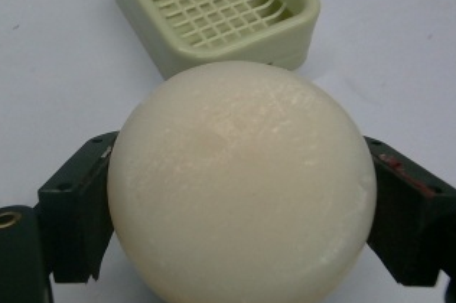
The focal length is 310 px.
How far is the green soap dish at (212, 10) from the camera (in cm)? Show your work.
Real size: about 10.4 cm
Edges: (129, 19), (315, 19)
Size in the image = 315 - 129 = 186 px
Depth = focal length * real size / size in the image = 310 * 10.4 / 186 = 17.3 cm
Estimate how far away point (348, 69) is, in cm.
17.9
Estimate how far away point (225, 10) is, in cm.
18.2
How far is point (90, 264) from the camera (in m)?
0.070
